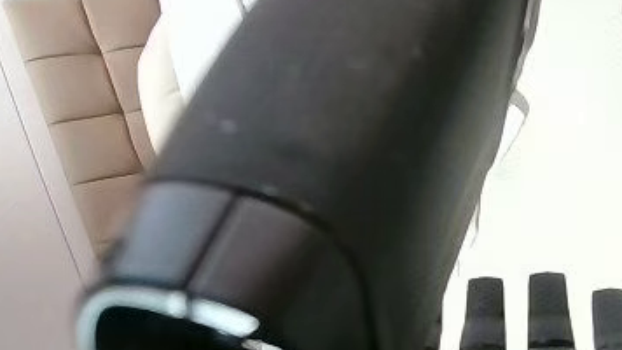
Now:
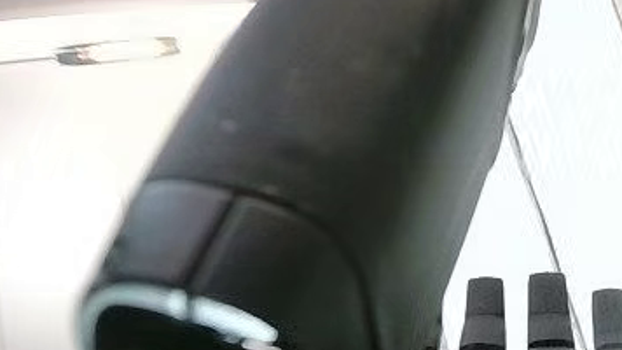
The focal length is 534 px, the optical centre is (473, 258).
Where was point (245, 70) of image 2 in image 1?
on the gripper
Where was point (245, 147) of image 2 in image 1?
on the gripper
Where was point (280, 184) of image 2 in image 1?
on the gripper
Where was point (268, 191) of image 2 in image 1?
on the gripper
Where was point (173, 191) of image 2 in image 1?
on the gripper
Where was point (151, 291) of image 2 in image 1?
on the gripper
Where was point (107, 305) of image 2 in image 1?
on the gripper
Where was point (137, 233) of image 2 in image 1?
on the gripper
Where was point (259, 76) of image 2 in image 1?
on the gripper
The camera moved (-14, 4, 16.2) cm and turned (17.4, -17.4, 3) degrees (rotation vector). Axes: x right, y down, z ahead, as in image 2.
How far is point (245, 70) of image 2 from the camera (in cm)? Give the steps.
In image 1: it moves with the camera, so can't triangulate
Depth by eye ≈ 5.9 cm
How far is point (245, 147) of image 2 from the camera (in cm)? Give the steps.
In image 1: it moves with the camera, so can't triangulate
Depth by eye ≈ 5.5 cm
